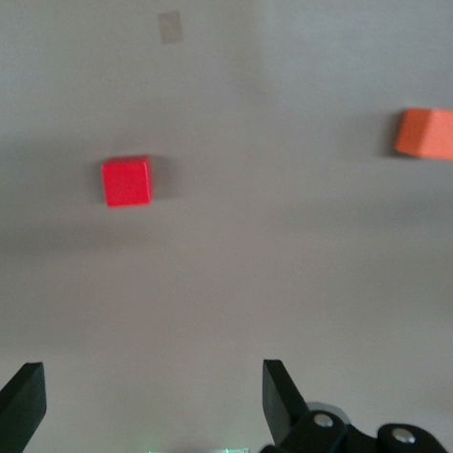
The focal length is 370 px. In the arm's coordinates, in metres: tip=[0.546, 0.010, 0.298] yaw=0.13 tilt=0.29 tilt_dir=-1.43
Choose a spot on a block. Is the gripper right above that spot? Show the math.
Block: at (430, 133)
Where the gripper would land: (168, 186)
Error right in the picture ≈ 0.282 m
Error up in the picture ≈ 0.065 m
Picture right, in the arm's axes = (cos(yaw), sin(yaw)) = (cos(0.13), sin(0.13)) = (0.992, 0.130)
Picture up, in the arm's axes = (-sin(yaw), cos(yaw)) = (-0.130, 0.992)
Move = error right × picture right + error up × picture up = 0.282 × (0.992, 0.130) + 0.065 × (-0.130, 0.992) = (0.271, 0.101) m
New position = tip + move = (0.546, 0.010) + (0.271, 0.101) = (0.817, 0.111) m
Distance to move = √(0.271² + 0.101²) = 0.289 m
Lined up (within 0.02 m)? 0.289 ≥ 0.02, so no
